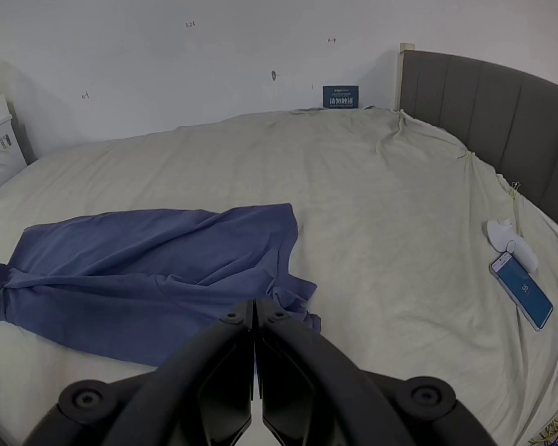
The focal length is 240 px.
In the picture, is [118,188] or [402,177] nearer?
[402,177]

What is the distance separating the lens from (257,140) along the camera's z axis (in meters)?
0.71

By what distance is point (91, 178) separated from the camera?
0.60m

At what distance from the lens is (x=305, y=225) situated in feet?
1.34

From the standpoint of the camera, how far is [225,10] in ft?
2.32

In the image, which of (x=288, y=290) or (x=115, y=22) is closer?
(x=288, y=290)

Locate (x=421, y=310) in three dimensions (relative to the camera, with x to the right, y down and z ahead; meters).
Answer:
(0.190, 0.120, 0.273)

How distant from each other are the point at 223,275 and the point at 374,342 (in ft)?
0.70

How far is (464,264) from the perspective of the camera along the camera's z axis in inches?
12.22

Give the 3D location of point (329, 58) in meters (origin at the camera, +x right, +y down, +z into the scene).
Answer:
(0.242, -0.723, 0.884)

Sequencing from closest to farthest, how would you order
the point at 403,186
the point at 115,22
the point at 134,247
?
the point at 134,247 < the point at 403,186 < the point at 115,22

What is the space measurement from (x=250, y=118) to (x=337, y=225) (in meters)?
0.72

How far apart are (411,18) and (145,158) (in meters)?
1.34

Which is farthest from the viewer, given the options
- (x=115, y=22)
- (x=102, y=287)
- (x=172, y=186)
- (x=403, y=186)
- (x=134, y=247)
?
(x=115, y=22)

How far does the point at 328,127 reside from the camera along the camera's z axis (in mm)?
766

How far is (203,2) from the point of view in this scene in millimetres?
669

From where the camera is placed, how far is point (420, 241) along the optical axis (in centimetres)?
35.8

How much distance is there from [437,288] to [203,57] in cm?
112.3

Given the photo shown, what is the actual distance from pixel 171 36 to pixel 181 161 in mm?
660

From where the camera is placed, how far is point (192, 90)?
921 mm

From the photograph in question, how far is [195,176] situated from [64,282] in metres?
0.39

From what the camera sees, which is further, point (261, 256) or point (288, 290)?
point (261, 256)

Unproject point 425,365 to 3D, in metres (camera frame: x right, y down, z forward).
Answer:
(0.175, 0.172, 0.219)
